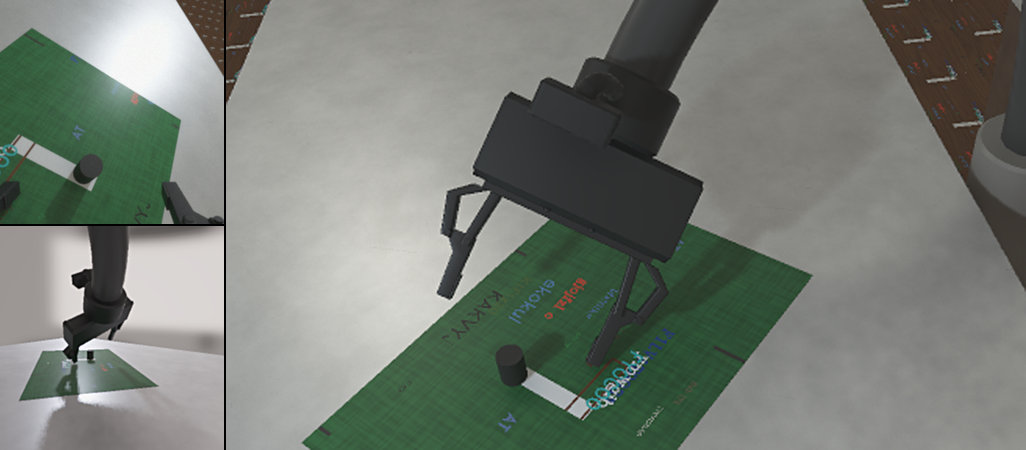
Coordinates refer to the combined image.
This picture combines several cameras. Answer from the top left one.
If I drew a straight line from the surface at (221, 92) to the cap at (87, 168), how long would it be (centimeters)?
Approximately 28.7 centimeters
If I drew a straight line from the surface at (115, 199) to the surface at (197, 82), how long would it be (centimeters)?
Approximately 23.9 centimeters
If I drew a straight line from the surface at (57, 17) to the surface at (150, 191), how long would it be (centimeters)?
Approximately 24.5 centimeters
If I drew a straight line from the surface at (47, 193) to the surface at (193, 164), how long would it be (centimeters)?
Approximately 16.8 centimeters
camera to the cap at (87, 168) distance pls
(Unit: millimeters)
Approximately 165 millimeters
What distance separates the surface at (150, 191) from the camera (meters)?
Approximately 0.203 meters
